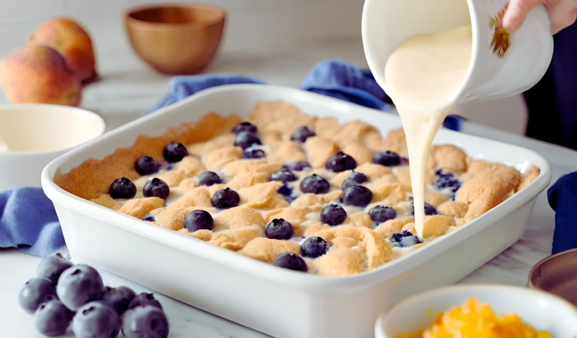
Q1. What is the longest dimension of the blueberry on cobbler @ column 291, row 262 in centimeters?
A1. It's 1.8 cm long.

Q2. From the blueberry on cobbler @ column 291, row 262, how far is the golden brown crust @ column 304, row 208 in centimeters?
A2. The distance is about 8.5 cm.

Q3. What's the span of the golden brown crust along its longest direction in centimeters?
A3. About 28.7 cm, I think.

